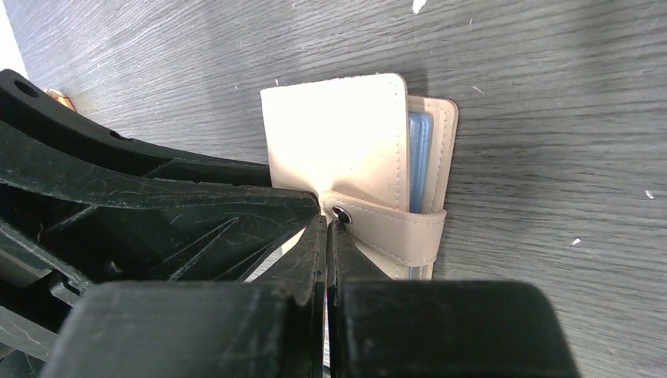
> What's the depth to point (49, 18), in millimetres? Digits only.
358
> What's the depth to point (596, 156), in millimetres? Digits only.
100
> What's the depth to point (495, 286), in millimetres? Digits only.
35
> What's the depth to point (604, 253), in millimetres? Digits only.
105
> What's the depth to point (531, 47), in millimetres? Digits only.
103
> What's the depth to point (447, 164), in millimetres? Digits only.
124
